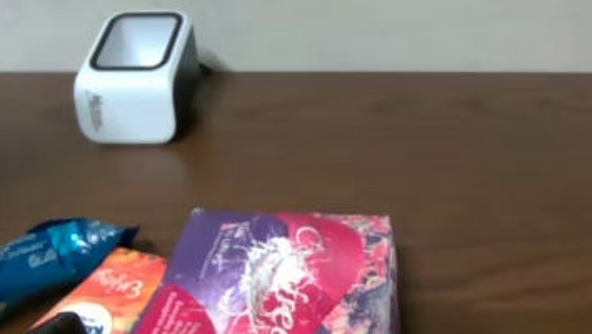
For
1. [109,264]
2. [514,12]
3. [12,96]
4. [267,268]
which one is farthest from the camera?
[12,96]

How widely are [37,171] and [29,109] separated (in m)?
0.131

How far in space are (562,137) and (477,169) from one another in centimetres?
9.7

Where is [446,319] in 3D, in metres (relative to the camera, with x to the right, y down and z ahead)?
(0.086, 0.087, 0.304)

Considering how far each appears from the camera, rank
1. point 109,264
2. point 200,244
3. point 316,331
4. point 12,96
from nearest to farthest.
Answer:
point 316,331 < point 200,244 < point 109,264 < point 12,96

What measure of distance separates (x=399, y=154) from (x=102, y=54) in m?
0.275

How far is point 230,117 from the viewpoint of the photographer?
531mm

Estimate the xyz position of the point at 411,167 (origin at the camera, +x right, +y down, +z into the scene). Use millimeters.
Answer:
(95, 1, 436)

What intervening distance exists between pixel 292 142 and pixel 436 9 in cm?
20.9

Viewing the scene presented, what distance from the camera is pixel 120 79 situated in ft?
1.524

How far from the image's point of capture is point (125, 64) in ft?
1.578

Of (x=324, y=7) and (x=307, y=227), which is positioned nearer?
(x=307, y=227)

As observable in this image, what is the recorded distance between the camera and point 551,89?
0.534m

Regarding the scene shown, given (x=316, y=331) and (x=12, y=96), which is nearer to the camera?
(x=316, y=331)

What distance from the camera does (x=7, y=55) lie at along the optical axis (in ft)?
2.128

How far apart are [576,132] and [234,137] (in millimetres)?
308

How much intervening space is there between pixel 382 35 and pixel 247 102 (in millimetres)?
158

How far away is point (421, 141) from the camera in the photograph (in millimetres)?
470

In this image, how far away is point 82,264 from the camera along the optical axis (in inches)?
12.79

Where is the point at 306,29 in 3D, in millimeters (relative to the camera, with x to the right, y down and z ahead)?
(12, -146, 573)

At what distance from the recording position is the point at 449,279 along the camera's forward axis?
0.330 meters

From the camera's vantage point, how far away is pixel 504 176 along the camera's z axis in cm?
41.7

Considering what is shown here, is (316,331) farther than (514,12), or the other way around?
(514,12)
